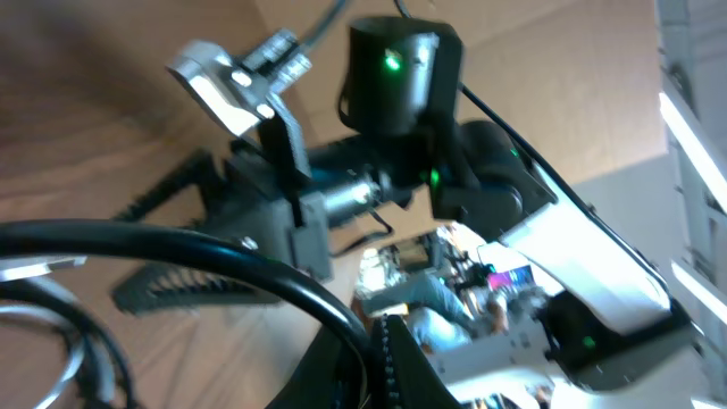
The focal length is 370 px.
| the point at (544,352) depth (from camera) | 37.8 centimetres |
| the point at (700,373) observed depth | 346.9 centimetres |
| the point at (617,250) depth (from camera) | 29.3 centimetres |
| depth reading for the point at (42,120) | 32.1 centimetres |
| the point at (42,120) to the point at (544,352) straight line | 52.4 centimetres |
